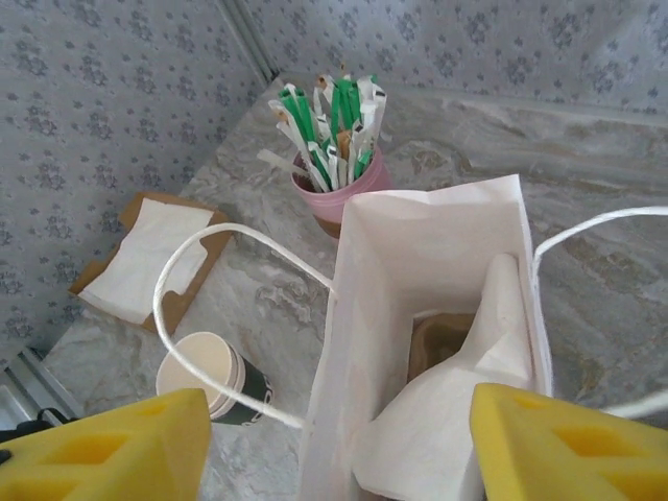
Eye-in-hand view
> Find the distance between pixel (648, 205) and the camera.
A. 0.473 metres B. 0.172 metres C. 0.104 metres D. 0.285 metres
A
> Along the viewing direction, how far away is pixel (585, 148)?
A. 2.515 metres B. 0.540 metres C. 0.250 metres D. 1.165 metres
B
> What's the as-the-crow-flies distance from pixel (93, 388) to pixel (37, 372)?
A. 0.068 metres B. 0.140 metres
B
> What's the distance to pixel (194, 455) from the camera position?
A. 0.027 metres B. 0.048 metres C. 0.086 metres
C
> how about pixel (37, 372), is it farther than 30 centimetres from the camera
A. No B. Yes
B
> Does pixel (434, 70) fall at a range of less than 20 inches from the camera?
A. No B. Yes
A
